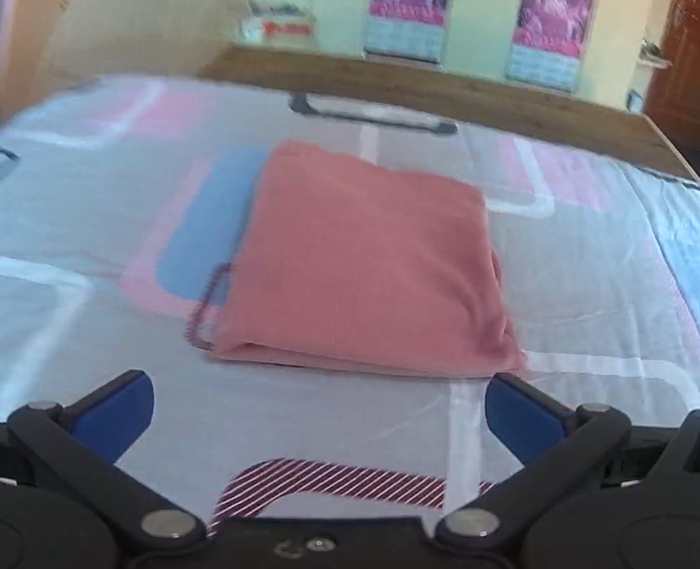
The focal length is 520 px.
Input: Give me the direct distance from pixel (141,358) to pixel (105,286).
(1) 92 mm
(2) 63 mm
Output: (1)
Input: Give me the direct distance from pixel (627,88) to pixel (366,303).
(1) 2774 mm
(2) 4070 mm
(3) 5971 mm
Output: (1)
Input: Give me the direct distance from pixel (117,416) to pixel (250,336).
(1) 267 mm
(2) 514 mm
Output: (1)
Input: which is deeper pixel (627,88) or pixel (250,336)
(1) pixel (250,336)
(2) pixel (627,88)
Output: (2)
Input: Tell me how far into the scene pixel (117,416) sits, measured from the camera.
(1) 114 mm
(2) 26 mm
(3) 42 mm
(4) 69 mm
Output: (1)
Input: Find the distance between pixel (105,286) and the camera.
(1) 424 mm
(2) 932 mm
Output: (1)
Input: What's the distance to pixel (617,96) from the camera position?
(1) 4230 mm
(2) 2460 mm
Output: (2)
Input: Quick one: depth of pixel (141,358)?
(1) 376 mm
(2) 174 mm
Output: (1)
